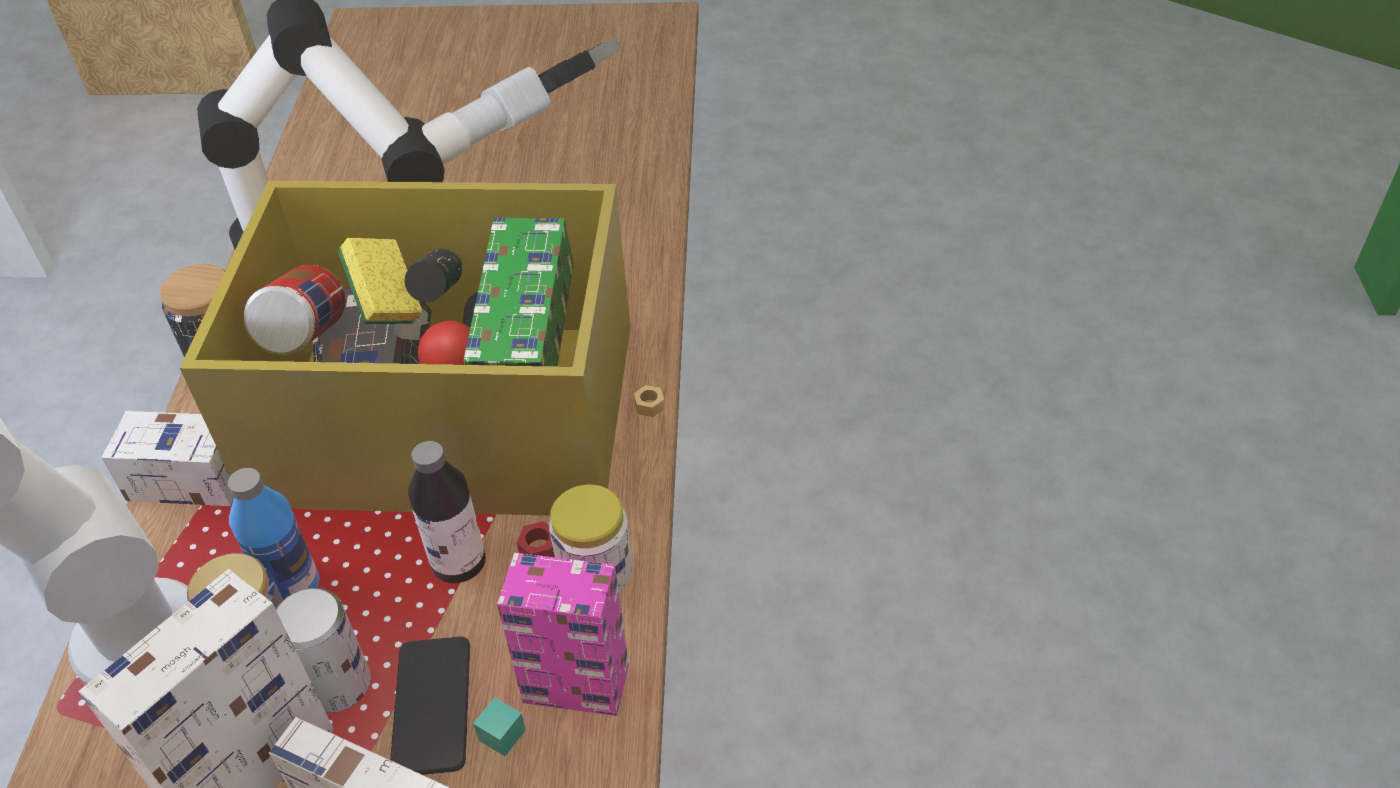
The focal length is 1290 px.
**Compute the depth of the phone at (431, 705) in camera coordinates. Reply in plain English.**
Relative to the camera, the phone at (431, 705) sits at a depth of 1.24 m.

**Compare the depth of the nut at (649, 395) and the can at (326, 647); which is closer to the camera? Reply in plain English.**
For the nut at (649, 395) versus the can at (326, 647), closer to the camera is the can.

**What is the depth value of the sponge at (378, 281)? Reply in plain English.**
The range from the camera to the sponge at (378, 281) is 1.37 m.

